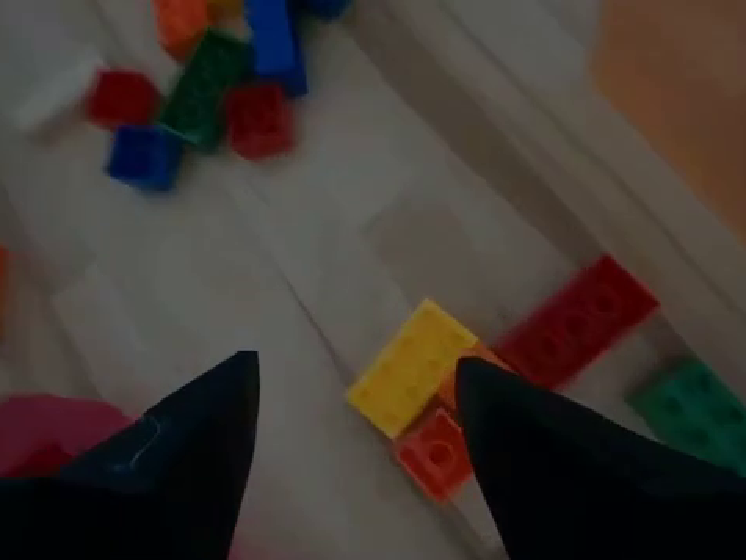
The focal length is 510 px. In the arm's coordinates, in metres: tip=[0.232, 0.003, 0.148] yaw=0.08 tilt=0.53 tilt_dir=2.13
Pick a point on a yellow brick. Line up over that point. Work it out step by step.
Yellow brick: pixel (411, 366)
Spot straight below the gripper: (415, 354)
Gap right in the image ≈ -0.001 m
Gap up in the image ≈ -0.006 m
Image right, in the arm's axes = (cos(yaw), sin(yaw)) = (cos(0.08), sin(0.08)) = (0.997, 0.080)
Image up, in the arm's axes = (-sin(yaw), cos(yaw)) = (-0.080, 0.997)
Move = gap right * image right + gap up * image up = -0.001 * (0.997, 0.080) + (-0.006) * (-0.080, 0.997) = (-0.001, -0.006) m
New position = tip + move = (0.232, 0.003) + (-0.001, -0.006) = (0.231, -0.003) m
Distance to move = sqrt((-0.001)^2 + (-0.006)^2) = 0.006 m
Already lined up (within 0.02 m)? 0.006 < 0.02, so yes
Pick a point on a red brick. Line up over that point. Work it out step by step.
Red brick: pixel (577, 320)
Spot straight below the gripper: (415, 354)
Gap right in the image ≈ 0.073 m
Gap up in the image ≈ 0.015 m
Image right, in the arm's axes = (cos(yaw), sin(yaw)) = (cos(0.08), sin(0.08)) = (0.997, 0.080)
Image up, in the arm's axes = (-sin(yaw), cos(yaw)) = (-0.080, 0.997)
Move = gap right * image right + gap up * image up = 0.073 * (0.997, 0.080) + 0.015 * (-0.080, 0.997) = (0.072, 0.021) m
New position = tip + move = (0.232, 0.003) + (0.072, 0.021) = (0.304, 0.024) m
Distance to move = sqrt(0.072^2 + 0.021^2) = 0.075 m
Already lined up (within 0.02 m)? 0.075 >= 0.02, so no
